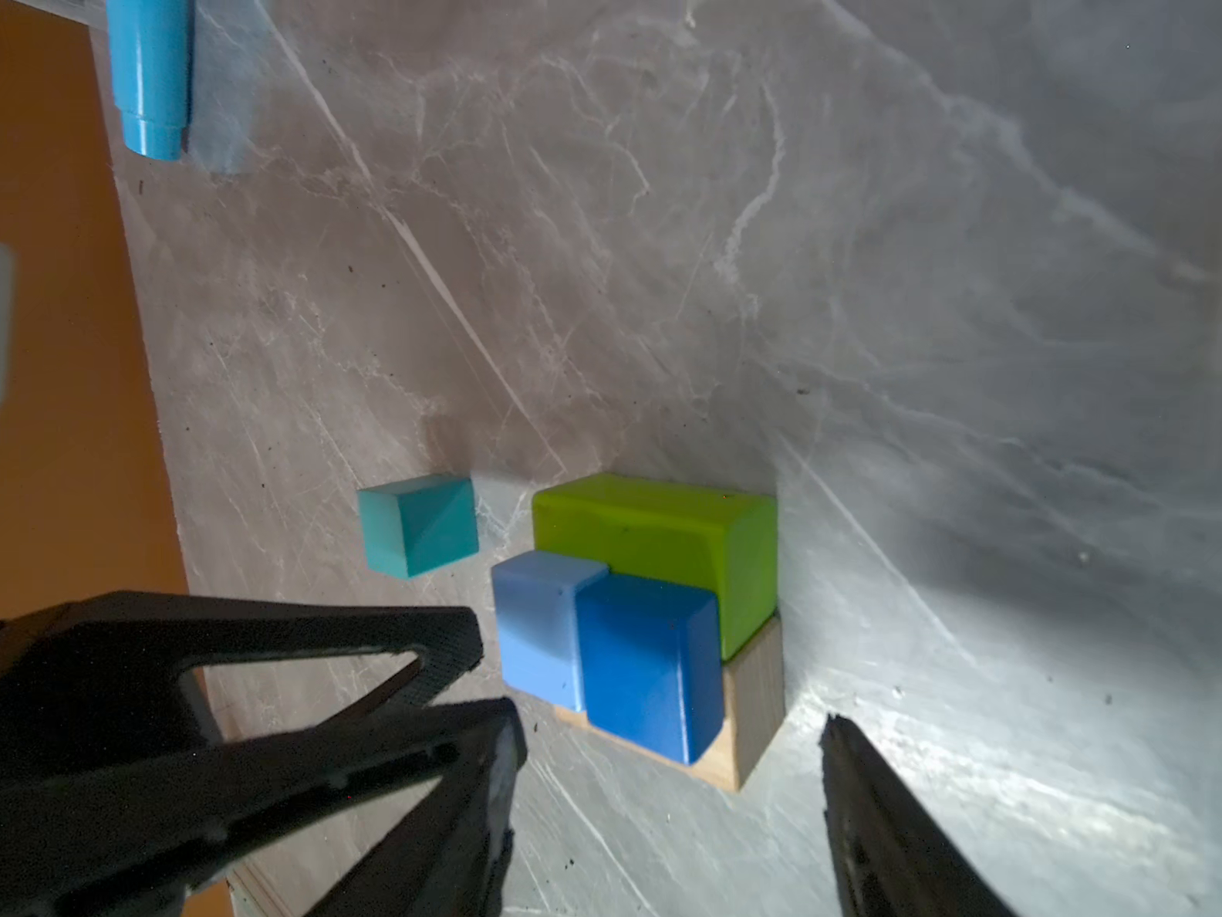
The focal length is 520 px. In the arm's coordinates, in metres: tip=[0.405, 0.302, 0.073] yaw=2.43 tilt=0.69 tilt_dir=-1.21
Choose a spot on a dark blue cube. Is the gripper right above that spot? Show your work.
Dark blue cube: pixel (649, 666)
Going straight down, the gripper lands at: (716, 692)
Offset right in the image ≈ -0.011 m
Offset up in the image ≈ 0.006 m
Image right, in the arm's axes = (cos(yaw), sin(yaw)) = (cos(2.43), sin(2.43)) = (-0.757, 0.653)
Image up, in the arm's axes = (-sin(yaw), cos(yaw)) = (-0.653, -0.757)
Move = offset right × image right + offset up × image up = -0.011 × (-0.757, 0.653) + 0.006 × (-0.653, -0.757) = (0.004, -0.012) m
Goal = tip + move = (0.405, 0.302) + (0.004, -0.012) = (0.409, 0.290) m
Distance to move = √(0.004² + (-0.012)²) = 0.013 m
Lined up (within 0.02 m)? 0.013 < 0.02, so yes
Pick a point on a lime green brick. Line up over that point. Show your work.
Lime green brick: pixel (649, 537)
Going straight down, the gripper lands at: (716, 692)
Offset right in the image ≈ -0.021 m
Offset up in the image ≈ 0.026 m
Image right, in the arm's axes = (cos(yaw), sin(yaw)) = (cos(2.43), sin(2.43)) = (-0.757, 0.653)
Image up, in the arm's axes = (-sin(yaw), cos(yaw)) = (-0.653, -0.757)
Move = offset right × image right + offset up × image up = -0.021 × (-0.757, 0.653) + 0.026 × (-0.653, -0.757) = (-0.001, -0.033) m
Goal = tip + move = (0.405, 0.302) + (-0.001, -0.033) = (0.404, 0.269) m
Distance to move = √((-0.001)² + (-0.033)²) = 0.033 m
Lined up before the move (within 0.02 m)? 0.033 ≥ 0.02, so no
